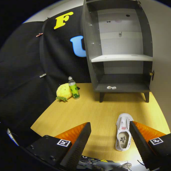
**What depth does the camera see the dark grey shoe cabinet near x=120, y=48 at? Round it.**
55 centimeters.

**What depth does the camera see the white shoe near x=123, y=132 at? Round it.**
26 centimeters.

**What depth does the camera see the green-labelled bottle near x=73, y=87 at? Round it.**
66 centimeters.

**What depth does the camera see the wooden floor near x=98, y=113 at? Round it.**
48 centimeters.

